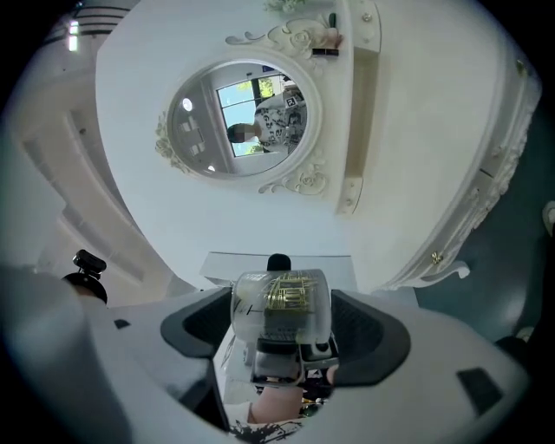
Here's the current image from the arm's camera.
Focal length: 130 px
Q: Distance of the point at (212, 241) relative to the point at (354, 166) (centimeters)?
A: 114.0
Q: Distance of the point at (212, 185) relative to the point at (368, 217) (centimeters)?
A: 70.4
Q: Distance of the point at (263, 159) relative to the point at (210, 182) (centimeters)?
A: 29.0
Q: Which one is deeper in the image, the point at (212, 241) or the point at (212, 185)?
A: point at (212, 241)
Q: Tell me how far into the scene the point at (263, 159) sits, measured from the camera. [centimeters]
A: 53.6
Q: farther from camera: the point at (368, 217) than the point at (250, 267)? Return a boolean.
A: false
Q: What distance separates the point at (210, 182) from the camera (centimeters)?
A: 59.7
